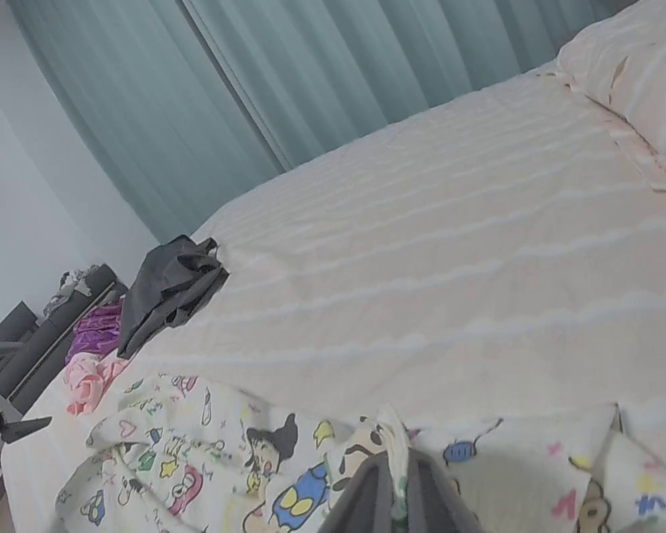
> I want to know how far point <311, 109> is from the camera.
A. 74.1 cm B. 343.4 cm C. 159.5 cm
C.
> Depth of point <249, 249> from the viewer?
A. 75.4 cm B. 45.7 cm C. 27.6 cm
A.
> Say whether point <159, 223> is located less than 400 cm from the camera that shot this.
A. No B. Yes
B.
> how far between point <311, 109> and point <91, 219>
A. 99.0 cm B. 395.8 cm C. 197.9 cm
C.
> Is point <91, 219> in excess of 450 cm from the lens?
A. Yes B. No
B.
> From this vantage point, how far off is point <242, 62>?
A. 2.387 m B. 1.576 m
B.
